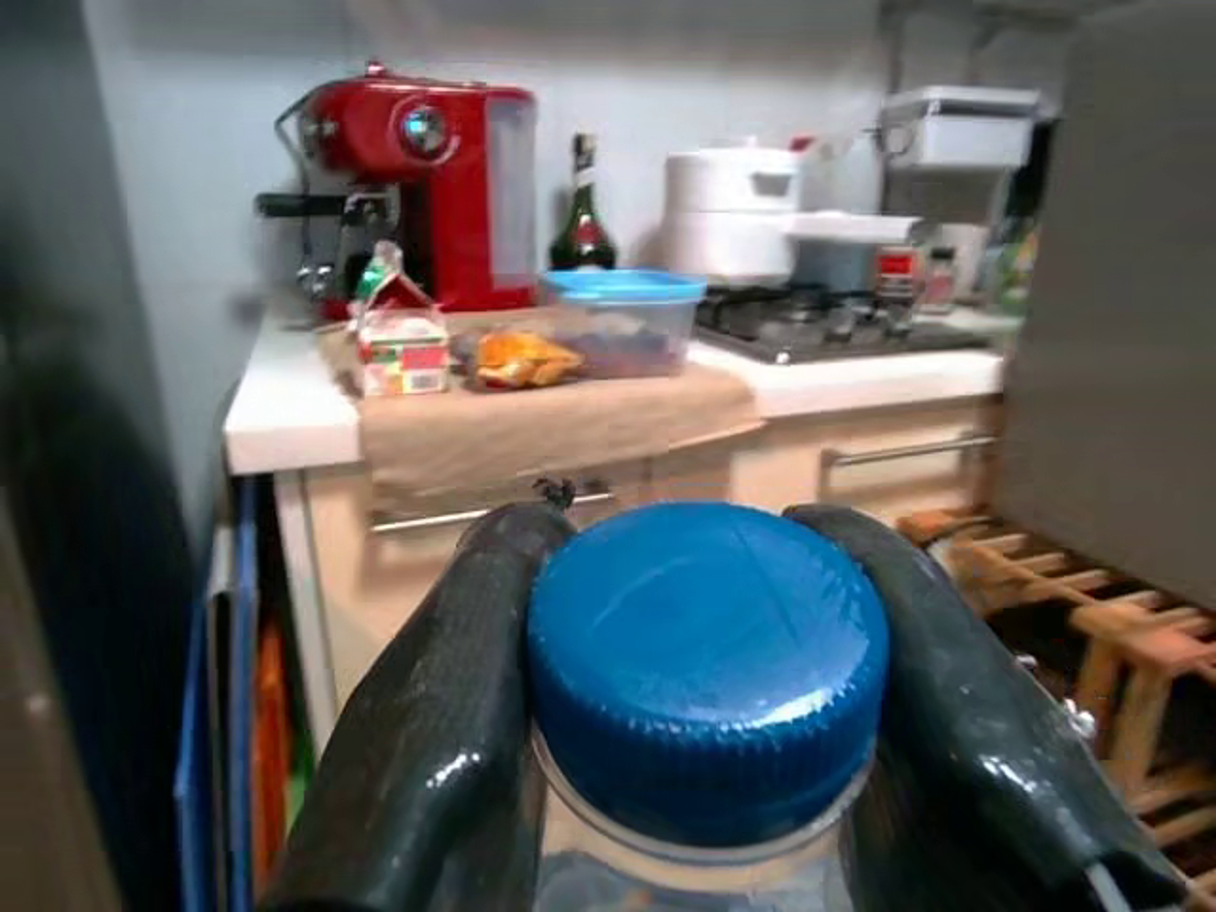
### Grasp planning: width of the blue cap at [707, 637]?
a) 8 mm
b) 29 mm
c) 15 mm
b

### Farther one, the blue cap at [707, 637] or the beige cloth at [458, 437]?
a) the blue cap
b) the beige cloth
b

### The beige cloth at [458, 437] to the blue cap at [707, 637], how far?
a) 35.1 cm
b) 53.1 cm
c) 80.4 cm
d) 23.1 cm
b

